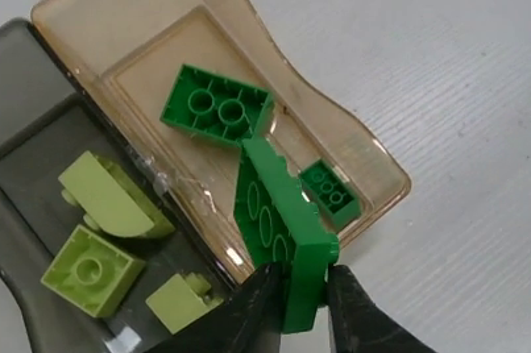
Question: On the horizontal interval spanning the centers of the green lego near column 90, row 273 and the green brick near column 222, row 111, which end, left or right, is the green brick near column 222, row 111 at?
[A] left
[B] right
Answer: B

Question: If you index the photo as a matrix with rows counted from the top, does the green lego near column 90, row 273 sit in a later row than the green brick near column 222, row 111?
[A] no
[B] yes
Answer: B

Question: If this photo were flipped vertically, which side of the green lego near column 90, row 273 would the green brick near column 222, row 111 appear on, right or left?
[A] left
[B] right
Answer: B

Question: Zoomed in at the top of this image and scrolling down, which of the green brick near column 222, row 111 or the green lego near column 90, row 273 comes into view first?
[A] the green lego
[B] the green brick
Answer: B

